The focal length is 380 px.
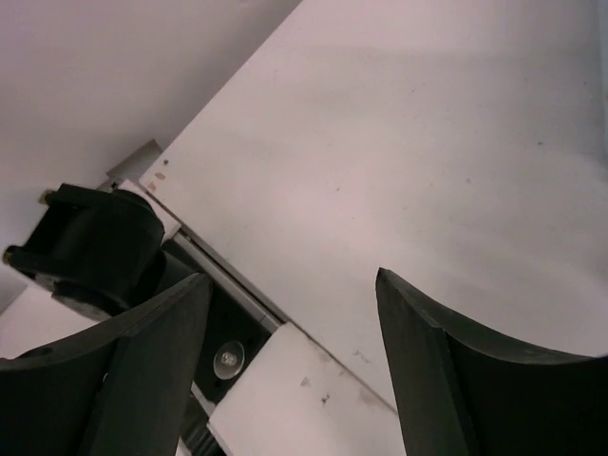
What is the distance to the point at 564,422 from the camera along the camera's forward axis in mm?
46

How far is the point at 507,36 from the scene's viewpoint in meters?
0.339

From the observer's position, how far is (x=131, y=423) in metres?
0.083

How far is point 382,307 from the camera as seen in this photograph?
0.458 feet

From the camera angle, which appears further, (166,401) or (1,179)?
(1,179)

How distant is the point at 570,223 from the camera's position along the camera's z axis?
0.759 feet

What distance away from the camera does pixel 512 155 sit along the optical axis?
0.275 meters

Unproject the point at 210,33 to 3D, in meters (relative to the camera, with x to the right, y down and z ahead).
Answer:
(-0.151, -0.311, 0.588)

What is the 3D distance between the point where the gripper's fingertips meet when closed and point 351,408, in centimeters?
13.4

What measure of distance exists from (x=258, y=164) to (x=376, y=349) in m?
0.257

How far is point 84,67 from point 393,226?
1.581 feet

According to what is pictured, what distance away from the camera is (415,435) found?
9.9 cm

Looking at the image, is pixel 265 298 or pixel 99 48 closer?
pixel 265 298

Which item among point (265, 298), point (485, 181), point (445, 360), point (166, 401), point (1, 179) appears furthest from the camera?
point (1, 179)

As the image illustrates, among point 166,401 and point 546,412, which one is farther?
point 166,401

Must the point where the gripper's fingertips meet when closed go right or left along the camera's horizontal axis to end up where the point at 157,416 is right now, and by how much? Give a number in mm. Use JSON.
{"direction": "left", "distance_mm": 34}

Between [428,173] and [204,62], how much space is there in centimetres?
45.6

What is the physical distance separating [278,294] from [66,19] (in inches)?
18.07

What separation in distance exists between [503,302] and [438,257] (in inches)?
2.02

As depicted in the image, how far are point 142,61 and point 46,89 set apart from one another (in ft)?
0.436

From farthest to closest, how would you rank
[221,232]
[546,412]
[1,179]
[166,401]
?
[1,179] > [221,232] > [166,401] > [546,412]

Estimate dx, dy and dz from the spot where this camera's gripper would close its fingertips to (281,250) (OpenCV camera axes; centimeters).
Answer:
(-1.7, -0.1, 19.2)

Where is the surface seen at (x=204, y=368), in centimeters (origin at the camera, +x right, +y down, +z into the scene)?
(-8.4, 11.4, 31.1)

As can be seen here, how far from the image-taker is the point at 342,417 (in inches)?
9.35

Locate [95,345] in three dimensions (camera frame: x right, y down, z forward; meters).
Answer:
(-0.044, 0.024, 0.078)

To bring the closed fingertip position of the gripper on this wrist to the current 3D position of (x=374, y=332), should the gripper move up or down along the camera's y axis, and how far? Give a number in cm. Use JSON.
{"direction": "down", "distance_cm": 5.1}

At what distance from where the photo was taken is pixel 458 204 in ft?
0.909
